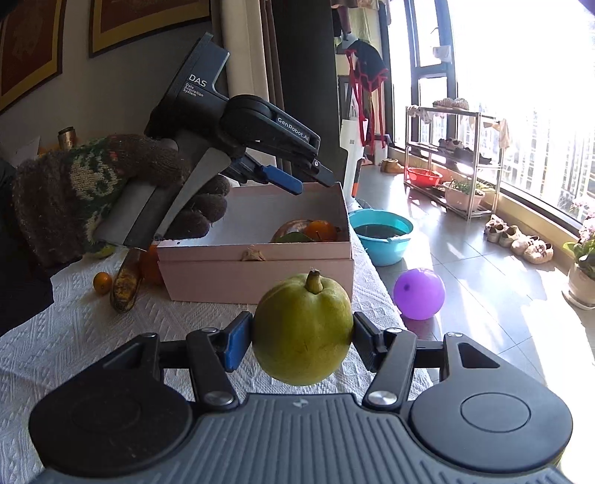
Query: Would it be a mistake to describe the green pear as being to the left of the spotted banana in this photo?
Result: yes
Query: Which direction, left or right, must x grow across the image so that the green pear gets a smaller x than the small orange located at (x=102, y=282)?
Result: left
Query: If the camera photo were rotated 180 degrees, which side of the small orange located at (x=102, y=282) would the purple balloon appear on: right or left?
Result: left
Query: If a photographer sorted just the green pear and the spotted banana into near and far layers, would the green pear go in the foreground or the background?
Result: the foreground
